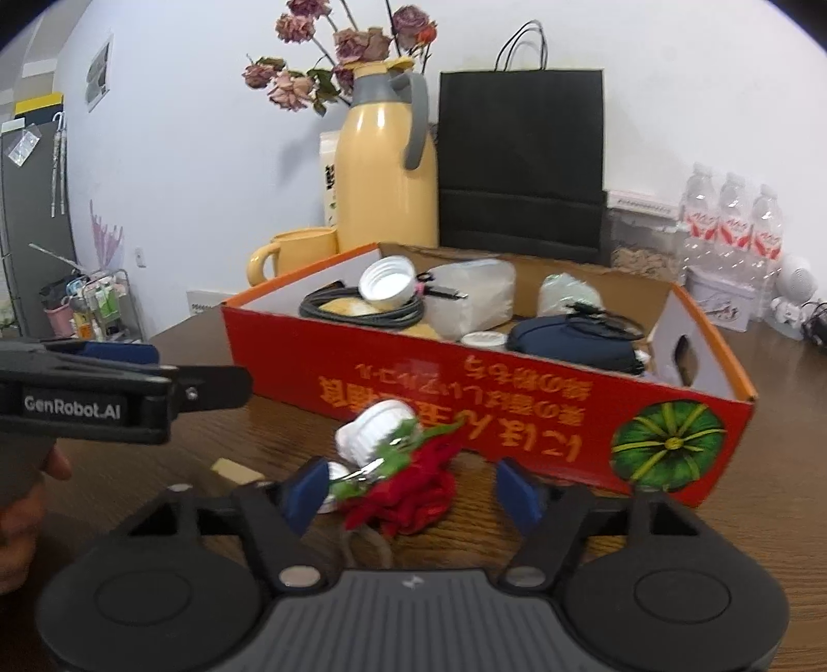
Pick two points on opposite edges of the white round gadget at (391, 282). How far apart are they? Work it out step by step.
Real size ≈ 4.2 cm
Opposite edges: (362, 297), (415, 271)
Size in the image = √((415 - 362)² + (297 - 271)²) = 59 px
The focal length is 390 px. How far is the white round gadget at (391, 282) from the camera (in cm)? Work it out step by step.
Depth = focal length · real size / size in the image = 390 · 4.2 / 59 = 27.8 cm
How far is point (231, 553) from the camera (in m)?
0.140
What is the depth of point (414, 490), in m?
0.145
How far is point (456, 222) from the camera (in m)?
0.552
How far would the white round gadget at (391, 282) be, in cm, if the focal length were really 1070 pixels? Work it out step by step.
Depth = focal length · real size / size in the image = 1070 · 4.2 / 59 = 76.2 cm
